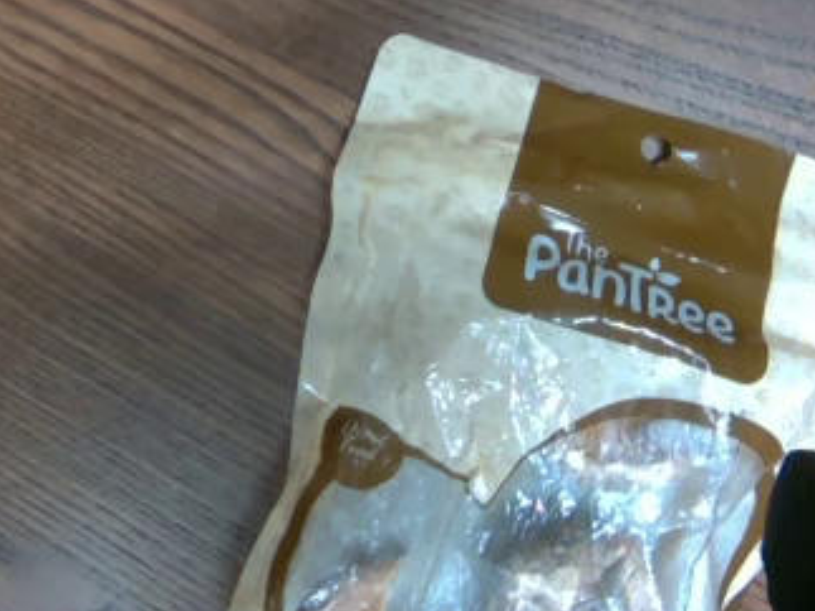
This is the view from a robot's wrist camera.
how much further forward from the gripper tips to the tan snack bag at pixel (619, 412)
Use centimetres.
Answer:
8.5
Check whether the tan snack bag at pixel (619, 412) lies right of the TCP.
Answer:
yes
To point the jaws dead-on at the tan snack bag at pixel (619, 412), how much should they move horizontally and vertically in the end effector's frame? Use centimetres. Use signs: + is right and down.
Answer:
7.3, 5.9
